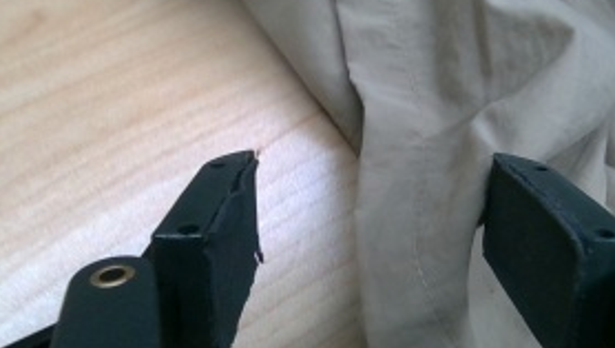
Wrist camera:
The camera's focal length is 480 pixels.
What is the depth value of point (405,300)? Tell me briefly.
Depth: 11.7 cm.
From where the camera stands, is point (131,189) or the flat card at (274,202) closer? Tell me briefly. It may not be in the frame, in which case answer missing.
missing
depth from camera for point (602,107)
Tell me briefly.
The depth is 12.9 cm.
